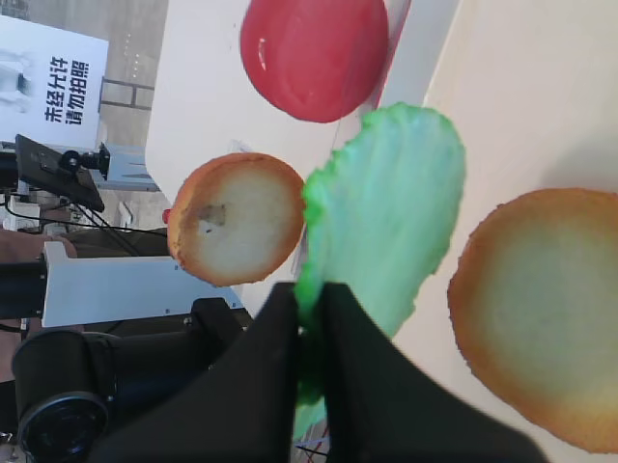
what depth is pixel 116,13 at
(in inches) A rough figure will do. 164 in
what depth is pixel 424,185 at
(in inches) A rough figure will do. 6 in
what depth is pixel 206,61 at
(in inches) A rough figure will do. 20 in
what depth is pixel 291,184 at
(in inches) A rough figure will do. 12 in
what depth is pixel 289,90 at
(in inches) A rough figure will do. 10 in
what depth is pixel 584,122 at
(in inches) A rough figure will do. 8 in
